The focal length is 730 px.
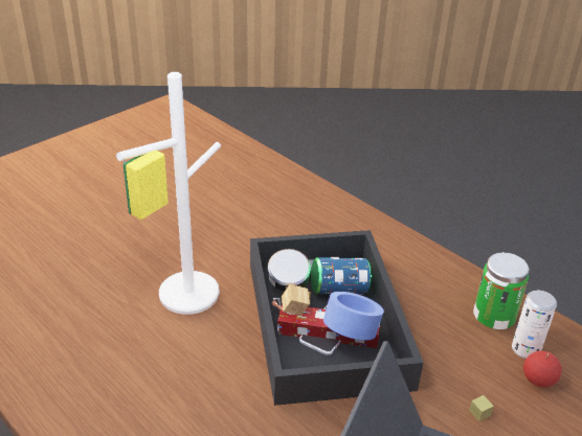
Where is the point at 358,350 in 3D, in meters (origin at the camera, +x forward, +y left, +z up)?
(1.382, -0.128, -0.252)

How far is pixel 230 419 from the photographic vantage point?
4.092ft

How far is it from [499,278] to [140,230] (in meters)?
0.794

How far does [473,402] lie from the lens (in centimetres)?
126.4

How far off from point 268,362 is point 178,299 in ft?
0.828

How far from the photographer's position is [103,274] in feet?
5.042

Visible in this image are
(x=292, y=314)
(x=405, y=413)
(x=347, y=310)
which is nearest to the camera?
(x=405, y=413)

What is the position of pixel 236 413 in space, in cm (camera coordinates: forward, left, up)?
(125.8, 9.5, -33.8)

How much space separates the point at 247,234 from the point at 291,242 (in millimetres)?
162

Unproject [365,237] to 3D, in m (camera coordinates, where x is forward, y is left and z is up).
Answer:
(1.556, -0.159, -0.042)

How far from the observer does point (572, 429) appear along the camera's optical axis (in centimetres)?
125.7

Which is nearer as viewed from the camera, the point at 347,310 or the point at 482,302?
the point at 347,310

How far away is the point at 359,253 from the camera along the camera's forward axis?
5.199ft

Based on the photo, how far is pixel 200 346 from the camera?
1.381m

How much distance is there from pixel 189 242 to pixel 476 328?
589mm

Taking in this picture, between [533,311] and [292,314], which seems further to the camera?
[292,314]

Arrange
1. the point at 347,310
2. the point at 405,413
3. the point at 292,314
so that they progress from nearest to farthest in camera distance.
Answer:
the point at 405,413 < the point at 347,310 < the point at 292,314

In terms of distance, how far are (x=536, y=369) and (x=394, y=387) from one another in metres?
0.303

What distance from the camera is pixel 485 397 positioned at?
4.173ft

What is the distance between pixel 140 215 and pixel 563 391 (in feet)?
2.677

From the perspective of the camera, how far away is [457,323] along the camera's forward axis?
1.455m

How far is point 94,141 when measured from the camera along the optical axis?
6.467 feet
